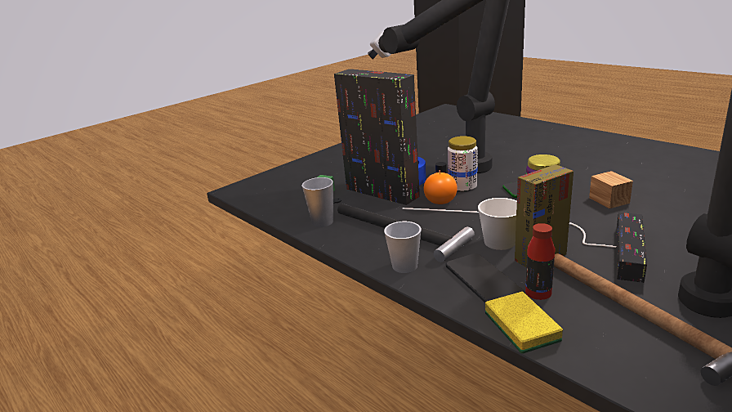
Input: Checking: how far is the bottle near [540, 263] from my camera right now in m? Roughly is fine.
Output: 0.9 m.
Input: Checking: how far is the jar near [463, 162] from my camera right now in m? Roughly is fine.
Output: 1.3 m.
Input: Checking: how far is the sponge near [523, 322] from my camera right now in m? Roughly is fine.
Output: 0.8 m.
